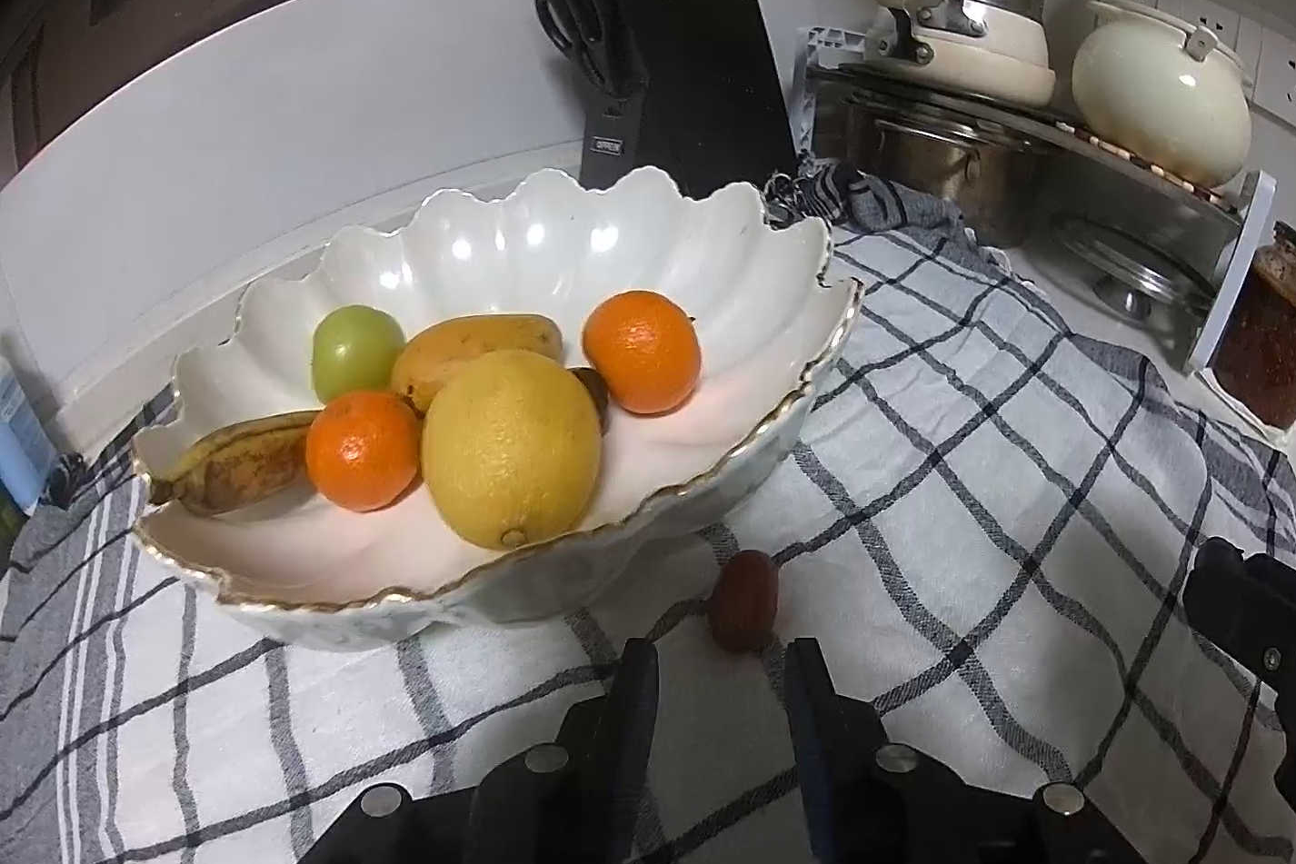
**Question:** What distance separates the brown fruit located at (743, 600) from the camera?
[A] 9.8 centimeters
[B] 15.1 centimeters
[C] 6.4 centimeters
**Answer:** [B]

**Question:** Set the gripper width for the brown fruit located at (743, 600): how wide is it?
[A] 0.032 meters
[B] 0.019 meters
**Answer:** [B]

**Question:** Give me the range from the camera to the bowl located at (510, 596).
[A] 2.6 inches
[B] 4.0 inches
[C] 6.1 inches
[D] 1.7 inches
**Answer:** [B]

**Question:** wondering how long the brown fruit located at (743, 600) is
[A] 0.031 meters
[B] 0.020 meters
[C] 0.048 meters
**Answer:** [A]

